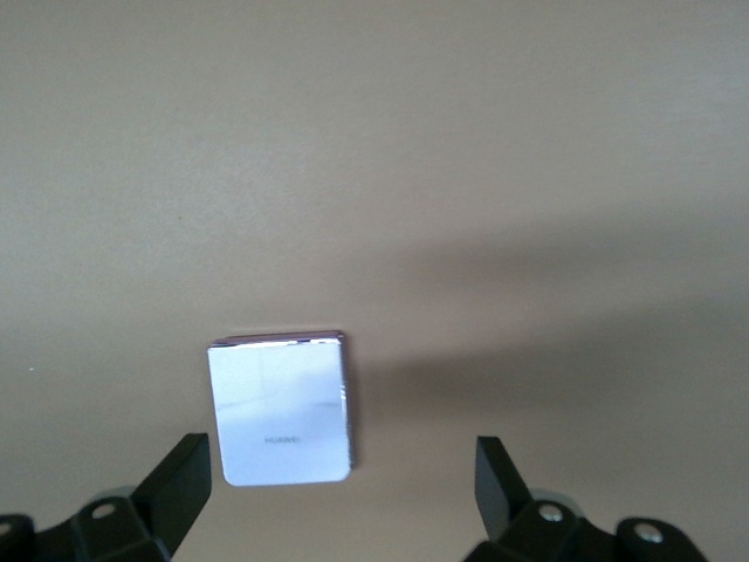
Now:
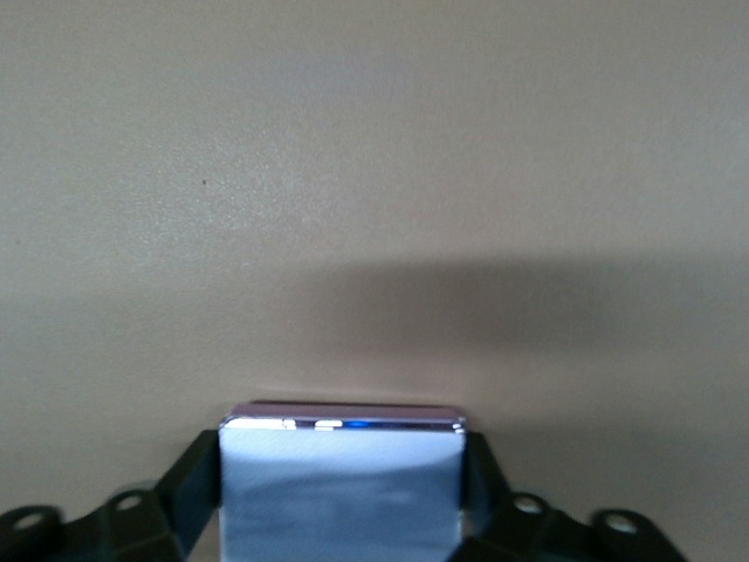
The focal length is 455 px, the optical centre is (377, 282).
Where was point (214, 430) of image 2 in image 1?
[205, 359]
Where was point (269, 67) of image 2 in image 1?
[206, 149]
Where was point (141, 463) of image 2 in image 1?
[167, 382]
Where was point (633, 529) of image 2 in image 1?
on the gripper
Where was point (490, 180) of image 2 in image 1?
[339, 199]
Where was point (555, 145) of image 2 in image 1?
[373, 175]
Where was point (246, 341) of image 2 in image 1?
[216, 306]
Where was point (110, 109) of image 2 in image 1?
[120, 183]
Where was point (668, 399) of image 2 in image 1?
[457, 312]
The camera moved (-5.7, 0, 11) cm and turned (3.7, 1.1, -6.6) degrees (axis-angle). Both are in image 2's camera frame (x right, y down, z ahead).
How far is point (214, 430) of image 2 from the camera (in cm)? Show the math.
In image 1: (205, 359)
Lens distortion: small
With the camera's turn undone = (205, 359) rotated by (-3.7, -1.1, 6.6) degrees = (183, 369)
Shift in y = 369 - 430 = -61 px
Pixels from centre = 369 - 282 = 87 px
Depth = (focal length * move down - pixels from centre * move ahead) / shift = (455 * 0 - 87 * 11) / (-61) = (0 - 957) / (-61) = -957 / (-61) = 15.7 cm
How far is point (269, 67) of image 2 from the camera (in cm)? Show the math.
In image 1: (206, 149)
Lens distortion: small
With the camera's turn undone = (206, 149) rotated by (-3.7, -1.1, 6.6) degrees = (214, 161)
Shift in y = 161 - 67 = 94 px
Pixels from centre = 161 - 282 = -121 px
Depth = (focal length * move down - pixels from centre * move ahead) / shift = (455 * 0 - (-121) * 11) / 94 = (0 - (-1331)) / 94 = 1331 / 94 = 14.2 cm
